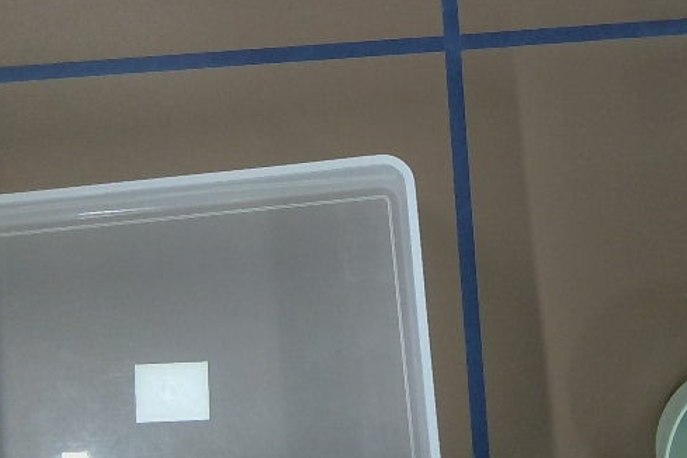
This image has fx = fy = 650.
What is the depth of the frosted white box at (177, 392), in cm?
40.1
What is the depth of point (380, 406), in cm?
39.8
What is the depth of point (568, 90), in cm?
40.8
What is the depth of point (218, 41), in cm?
41.4
